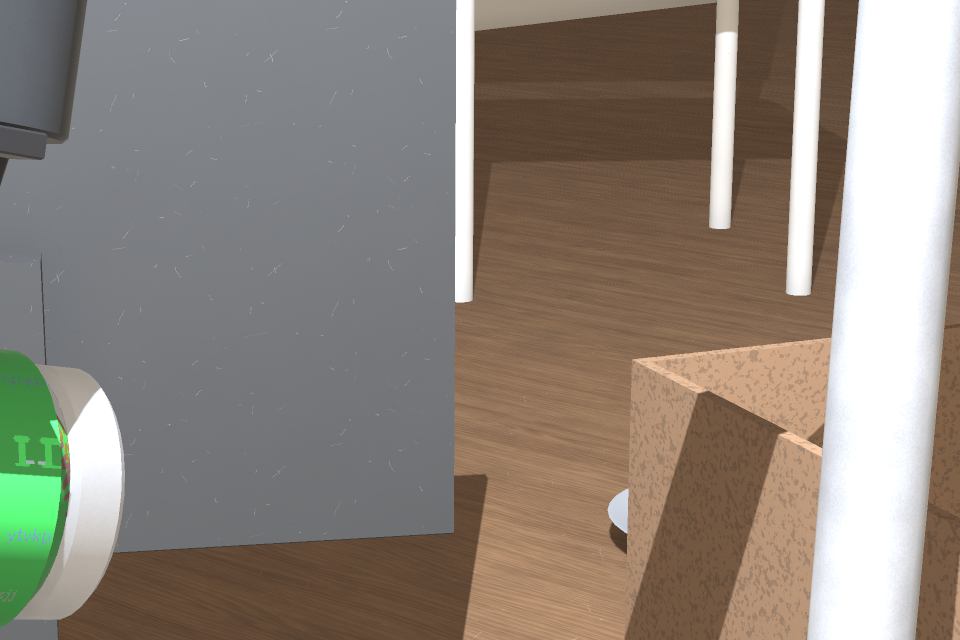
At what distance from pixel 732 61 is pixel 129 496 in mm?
1573

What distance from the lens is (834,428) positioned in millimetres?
760

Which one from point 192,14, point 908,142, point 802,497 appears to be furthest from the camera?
point 192,14

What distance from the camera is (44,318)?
3.562ft

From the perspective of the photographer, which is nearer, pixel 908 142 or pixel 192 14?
pixel 908 142

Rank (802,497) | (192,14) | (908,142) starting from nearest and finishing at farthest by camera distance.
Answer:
(908,142) < (802,497) < (192,14)

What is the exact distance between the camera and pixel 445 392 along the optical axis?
1139 mm

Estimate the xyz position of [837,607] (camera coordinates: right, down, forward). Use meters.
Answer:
(0.137, 0.110, 0.767)

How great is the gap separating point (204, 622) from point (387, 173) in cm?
36.5

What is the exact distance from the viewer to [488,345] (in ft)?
6.568

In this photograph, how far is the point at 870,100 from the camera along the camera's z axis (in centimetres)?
73.0

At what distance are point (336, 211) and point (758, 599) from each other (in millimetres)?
313

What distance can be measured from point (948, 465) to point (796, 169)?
1.032 meters

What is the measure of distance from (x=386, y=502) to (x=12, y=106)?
28.43 inches

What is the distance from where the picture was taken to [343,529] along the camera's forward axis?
114.7 cm

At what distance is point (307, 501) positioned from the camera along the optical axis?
3.736ft

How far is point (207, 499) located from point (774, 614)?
333mm

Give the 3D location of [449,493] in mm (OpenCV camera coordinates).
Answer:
(-18, 100, 1154)

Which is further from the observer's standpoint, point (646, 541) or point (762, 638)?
point (646, 541)

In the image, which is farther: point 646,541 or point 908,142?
point 646,541

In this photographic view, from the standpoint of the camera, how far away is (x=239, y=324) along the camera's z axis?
110.7 cm

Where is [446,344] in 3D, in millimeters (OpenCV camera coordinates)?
(-19, 14, 1132)

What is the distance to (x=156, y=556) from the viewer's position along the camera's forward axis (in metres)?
1.419
